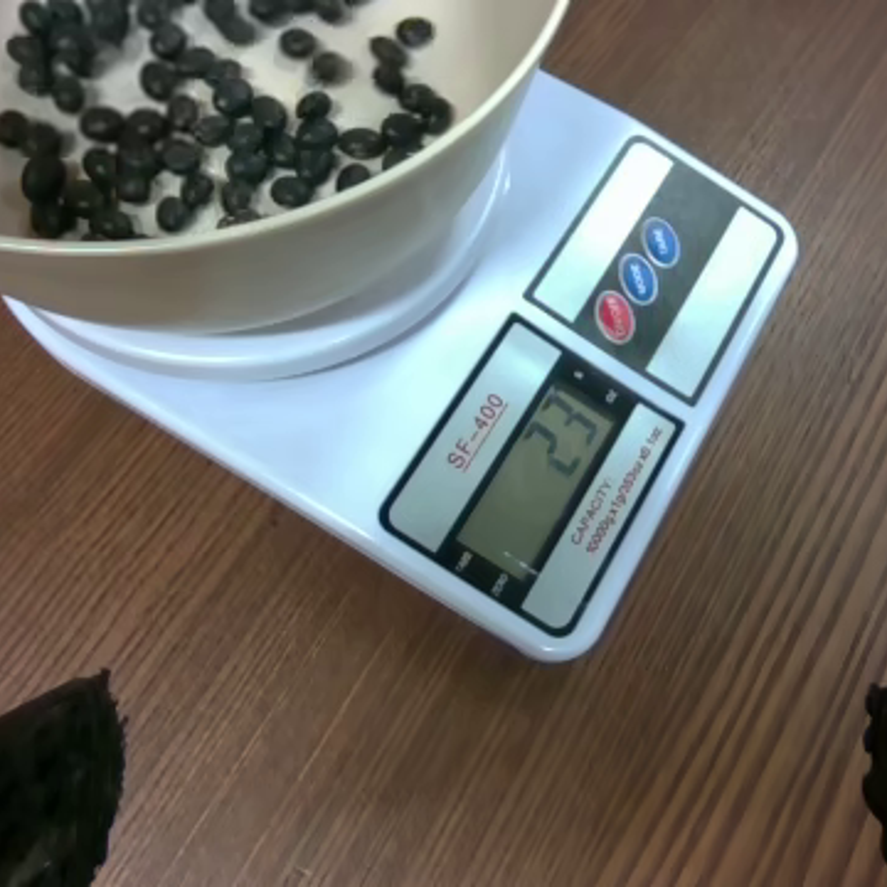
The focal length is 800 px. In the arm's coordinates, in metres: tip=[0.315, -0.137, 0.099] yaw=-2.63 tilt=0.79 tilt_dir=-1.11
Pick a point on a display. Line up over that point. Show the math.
Display: at (555, 469)
Where the gripper would land: (483, 727)
Error right in the image ~ 0.017 m
Error up in the image ~ 0.064 m
Image right, in the arm's axes = (cos(yaw), sin(yaw)) = (cos(-2.63), sin(-2.63)) = (-0.872, -0.490)
Image up, in the arm's axes = (-sin(yaw), cos(yaw)) = (0.490, -0.872)
Move = error right * image right + error up * image up = 0.017 * (-0.872, -0.490) + 0.064 * (0.490, -0.872) = (0.017, -0.064) m
Goal = tip + move = (0.315, -0.137) + (0.017, -0.064) = (0.332, -0.201) m
Length of the move = sqrt(0.017**2 + (-0.064)**2) = 0.066 m
Lined up before moving (within 0.02 m)? 0.066 >= 0.02, so no
